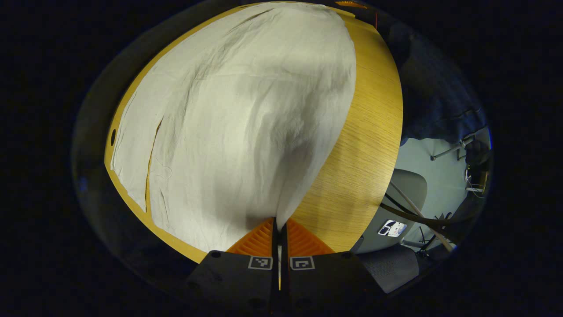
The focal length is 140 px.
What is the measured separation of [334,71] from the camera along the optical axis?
0.109 m

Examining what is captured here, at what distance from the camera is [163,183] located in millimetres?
141

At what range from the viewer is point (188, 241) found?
14.8 centimetres

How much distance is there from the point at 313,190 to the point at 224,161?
0.092 metres

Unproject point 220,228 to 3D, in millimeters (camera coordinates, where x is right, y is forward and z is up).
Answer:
(-73, 139, -91)

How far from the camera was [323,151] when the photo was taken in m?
0.123

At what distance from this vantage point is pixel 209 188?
13.4cm

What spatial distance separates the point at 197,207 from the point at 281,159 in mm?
120

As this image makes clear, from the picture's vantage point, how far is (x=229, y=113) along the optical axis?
0.123 m

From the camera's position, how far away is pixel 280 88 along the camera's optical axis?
116 mm

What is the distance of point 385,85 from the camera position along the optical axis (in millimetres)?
105

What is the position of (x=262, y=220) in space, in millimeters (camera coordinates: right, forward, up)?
(-19, 135, -70)

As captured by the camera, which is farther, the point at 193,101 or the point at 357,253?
the point at 357,253

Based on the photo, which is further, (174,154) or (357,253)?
(357,253)

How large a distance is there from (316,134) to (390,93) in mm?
112

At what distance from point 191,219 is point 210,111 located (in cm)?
15.1
